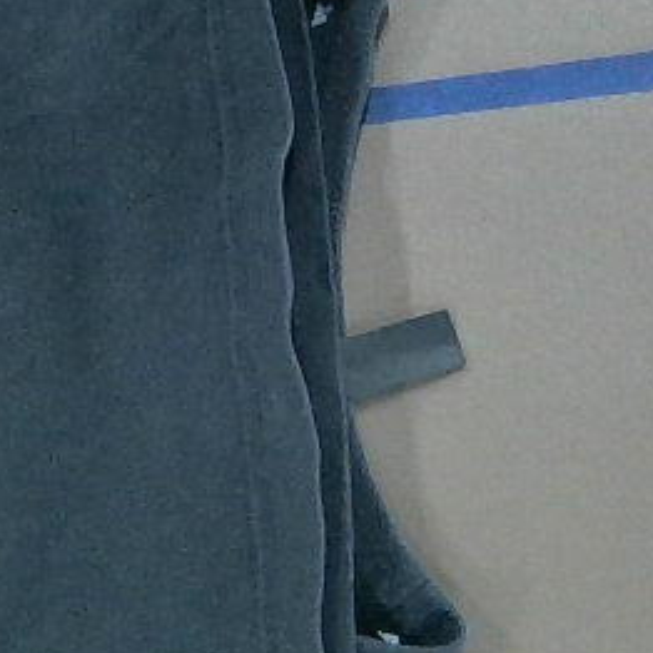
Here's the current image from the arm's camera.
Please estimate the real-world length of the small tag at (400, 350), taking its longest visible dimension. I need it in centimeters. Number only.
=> 3.1
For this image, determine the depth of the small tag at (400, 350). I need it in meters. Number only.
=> 0.309
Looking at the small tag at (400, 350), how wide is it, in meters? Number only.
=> 0.018
